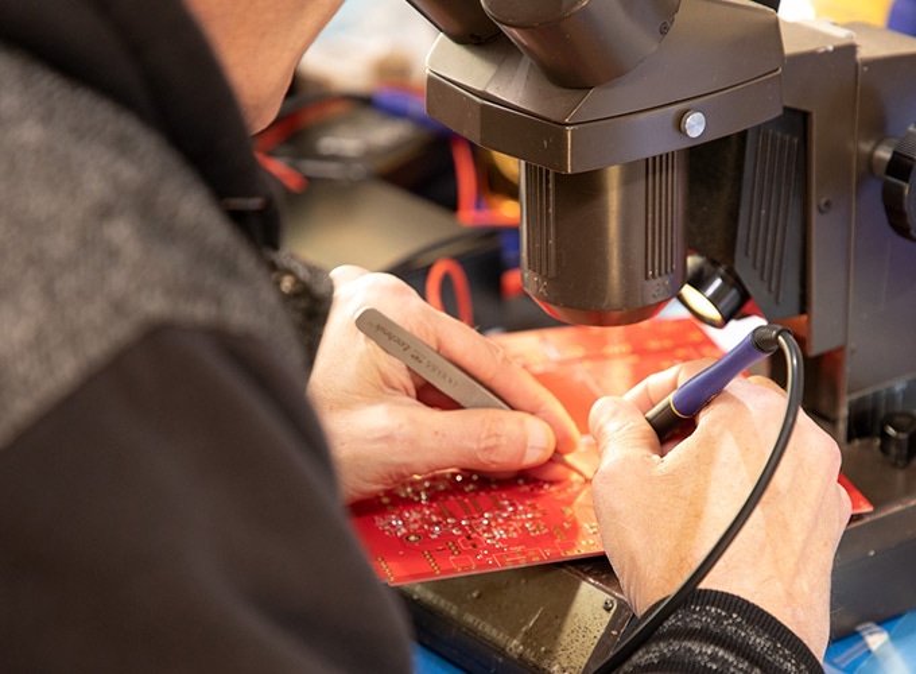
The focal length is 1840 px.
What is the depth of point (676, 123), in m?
0.66
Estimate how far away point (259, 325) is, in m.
0.50
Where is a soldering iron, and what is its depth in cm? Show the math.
Location: (713, 380)
Endpoints: (653, 427), (781, 326)
Apparent size = sqrt((781 - 653)^2 + (427 - 326)^2) = 163 px
Physical size ≈ 6.2 cm
Depth = focal length * physical size / apparent size = 1840 * 6.2 / 163 = 70.0 cm
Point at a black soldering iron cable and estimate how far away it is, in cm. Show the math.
Location: (737, 521)
Endpoints: (608, 671), (799, 351)
Apparent size = sqrt((799 - 608)^2 + (671 - 351)^2) = 373 px
Physical size ≈ 12.9 cm
Depth = focal length * physical size / apparent size = 1840 * 12.9 / 373 = 63.6 cm
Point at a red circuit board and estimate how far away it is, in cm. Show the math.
Location: (526, 504)
Endpoints: (388, 581), (695, 326)
Apparent size = sqrt((695 - 388)^2 + (581 - 326)^2) = 399 px
Physical size ≈ 16.1 cm
Depth = focal length * physical size / apparent size = 1840 * 16.1 / 399 = 74.2 cm
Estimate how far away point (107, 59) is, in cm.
50.8
